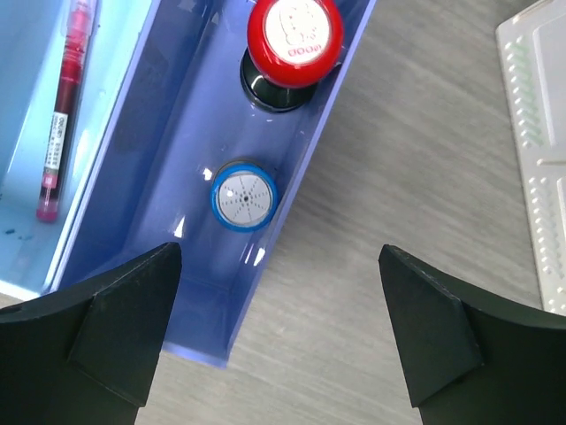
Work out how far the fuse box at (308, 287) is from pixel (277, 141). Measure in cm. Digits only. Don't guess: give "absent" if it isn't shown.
absent
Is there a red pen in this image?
yes
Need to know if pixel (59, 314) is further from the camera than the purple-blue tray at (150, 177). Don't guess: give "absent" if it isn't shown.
no
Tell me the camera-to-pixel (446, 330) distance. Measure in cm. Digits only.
8.9
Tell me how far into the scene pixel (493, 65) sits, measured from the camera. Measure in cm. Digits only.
20.6
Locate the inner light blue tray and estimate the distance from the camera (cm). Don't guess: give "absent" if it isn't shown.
(22, 134), 18.9 cm
